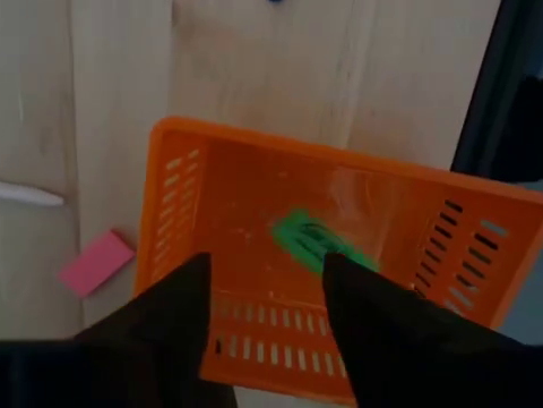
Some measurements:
Which way, left or right, should the robot turn its wrist to bring the pink eraser at (106, 254) to the middle of the picture?
Answer: Left.
Using column numbers that increase to the right, is the column of the pink eraser at (106, 254) the bigger number compared with the green eraser at (306, 238)?
Answer: No.
